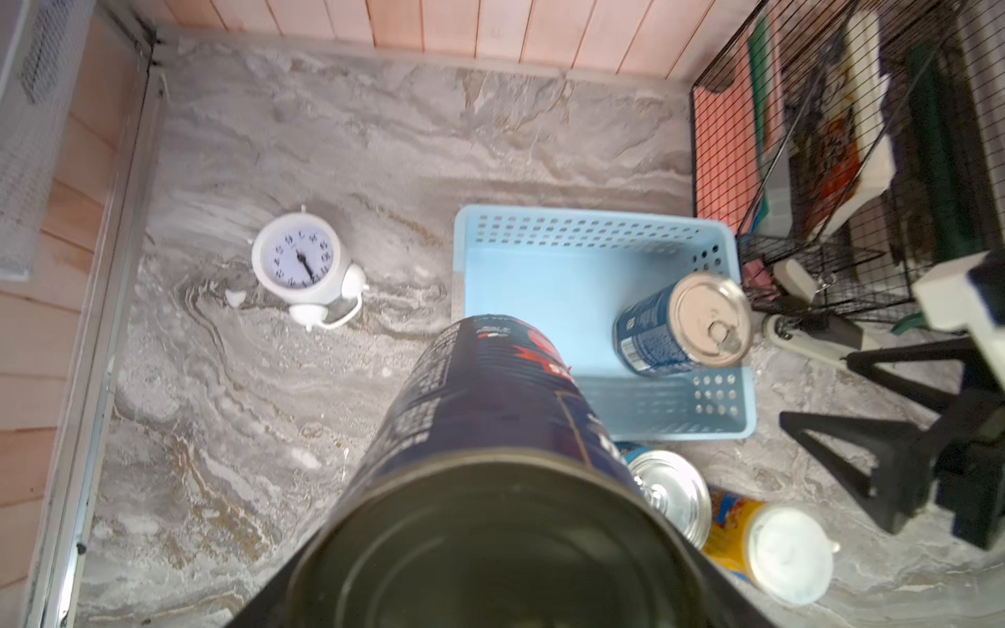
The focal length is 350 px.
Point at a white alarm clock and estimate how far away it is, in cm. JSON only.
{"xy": [301, 265], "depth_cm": 36.7}
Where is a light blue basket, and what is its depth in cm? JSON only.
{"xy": [556, 269], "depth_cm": 42.4}
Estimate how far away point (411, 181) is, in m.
0.428
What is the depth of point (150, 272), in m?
0.375
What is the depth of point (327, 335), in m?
0.383
